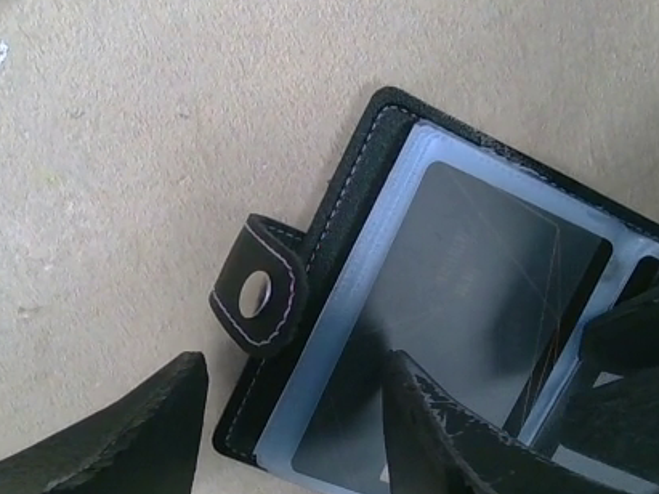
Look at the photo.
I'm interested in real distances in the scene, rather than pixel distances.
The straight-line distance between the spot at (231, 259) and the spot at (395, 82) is 5.9 centimeters.
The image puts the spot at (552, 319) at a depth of 16.1 centimeters.
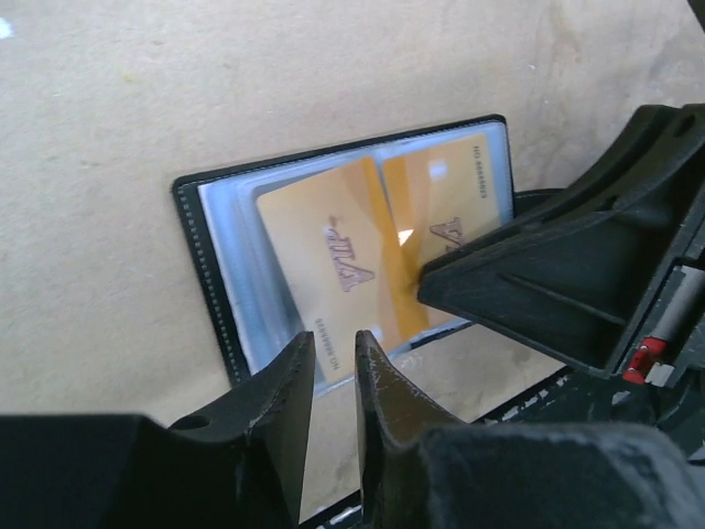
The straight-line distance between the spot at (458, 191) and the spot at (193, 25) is 12.8 centimeters.
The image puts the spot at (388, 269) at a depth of 19.2 centimeters.
